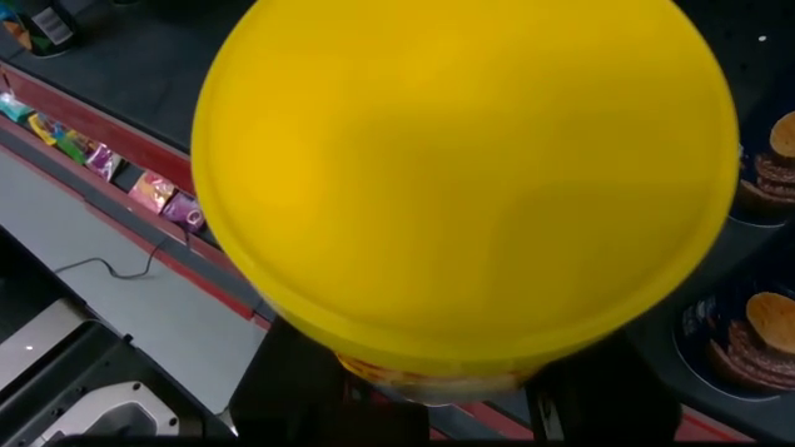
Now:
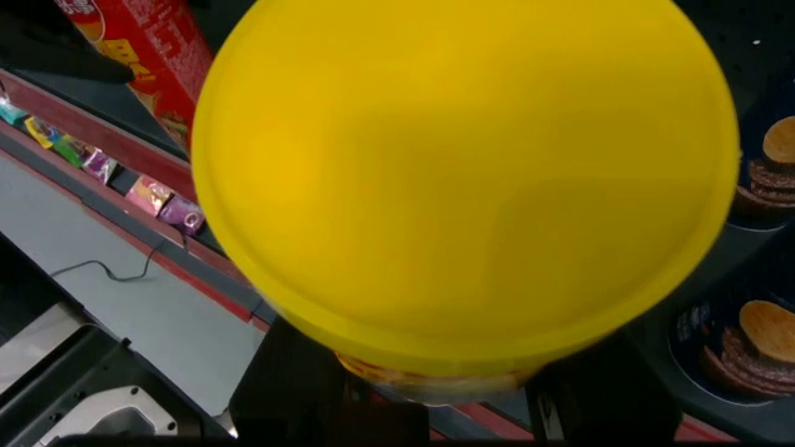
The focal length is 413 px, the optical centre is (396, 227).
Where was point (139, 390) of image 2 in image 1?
[141, 385]
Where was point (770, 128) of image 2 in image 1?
[777, 122]
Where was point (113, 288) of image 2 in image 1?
[115, 285]
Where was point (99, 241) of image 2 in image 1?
[102, 238]
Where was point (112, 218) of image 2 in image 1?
[114, 216]
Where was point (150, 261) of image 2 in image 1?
[153, 258]
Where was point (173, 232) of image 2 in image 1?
[176, 229]
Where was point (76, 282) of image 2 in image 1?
[79, 279]
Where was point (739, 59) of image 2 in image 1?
[745, 55]
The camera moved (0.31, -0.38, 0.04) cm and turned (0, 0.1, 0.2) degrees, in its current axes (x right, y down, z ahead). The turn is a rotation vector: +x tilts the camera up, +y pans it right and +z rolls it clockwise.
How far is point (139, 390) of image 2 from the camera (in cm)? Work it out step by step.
In image 1: (141, 385)
Lens distortion: small
Without the rotation = (141, 385) rotated by (0, -0.1, -0.2) degrees = (141, 386)
Parallax in y = 386 - 390 = -4 px, too small to triangulate
Depth ≈ 43.4 cm
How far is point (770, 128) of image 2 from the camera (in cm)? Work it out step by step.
In image 1: (777, 122)
Lens distortion: small
Without the rotation = (777, 122) rotated by (0, -0.1, -0.2) degrees = (775, 121)
Parallax in y = 121 - 128 = -7 px, too small to triangulate
Depth ≈ 24.1 cm
